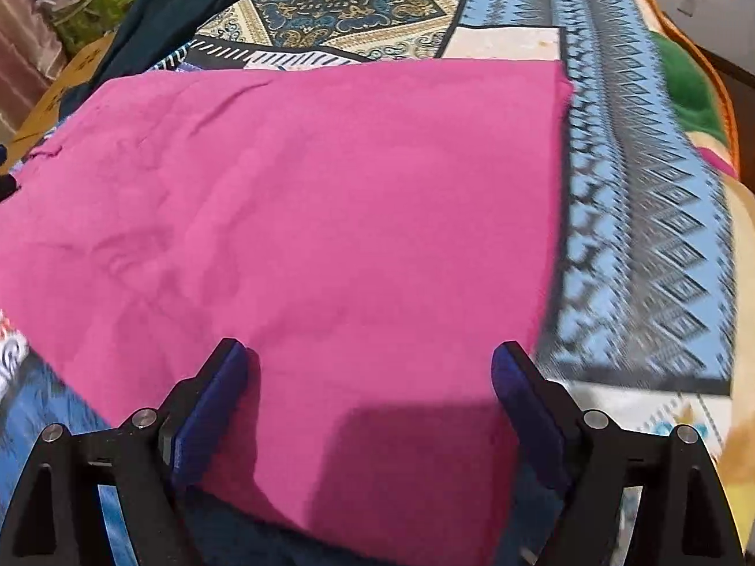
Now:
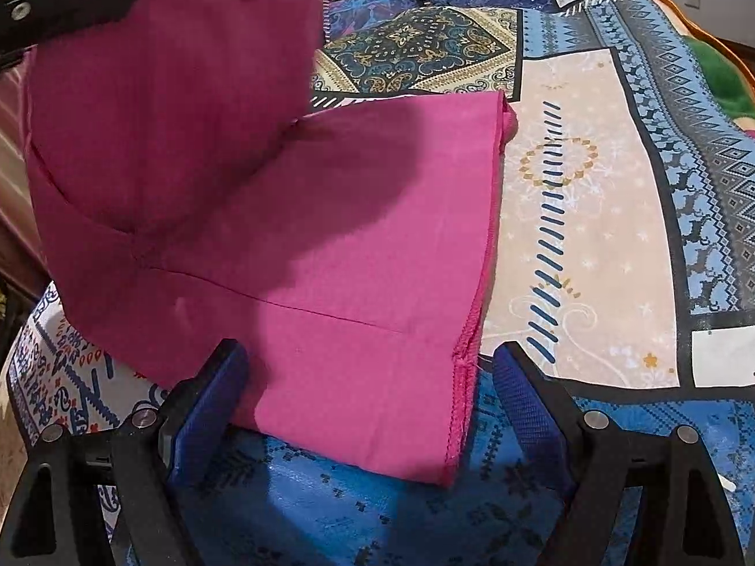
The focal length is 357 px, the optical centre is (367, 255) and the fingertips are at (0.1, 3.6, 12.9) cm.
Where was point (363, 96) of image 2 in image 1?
[275, 50]
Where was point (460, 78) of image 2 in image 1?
[379, 38]
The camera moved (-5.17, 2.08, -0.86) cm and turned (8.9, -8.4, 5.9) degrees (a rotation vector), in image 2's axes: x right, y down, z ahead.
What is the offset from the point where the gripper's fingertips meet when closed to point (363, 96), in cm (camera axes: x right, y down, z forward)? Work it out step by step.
Same point in image 1: (275, 50)
Lens distortion: too large to triangulate
Depth by eye: about 30.8 cm
Right of the camera: about -0.3 cm
Down from the camera: about -14.8 cm
From the fingertips = (right, down, depth) - fingertips = (-0.3, -14.8, 30.8) - (0.1, 3.6, 12.9) = (-0.4, -18.4, 17.9) cm
Between the fingers? no
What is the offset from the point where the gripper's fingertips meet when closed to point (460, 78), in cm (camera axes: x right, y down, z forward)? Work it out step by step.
Same point in image 1: (379, 38)
Lens distortion: too large to triangulate
Depth by eye: about 28.8 cm
Right of the camera: about 8.4 cm
Down from the camera: about -16.1 cm
From the fingertips = (right, down, depth) - fingertips = (8.4, -16.1, 28.8) - (0.1, 3.6, 12.9) = (8.3, -19.7, 15.9) cm
Between the fingers? no
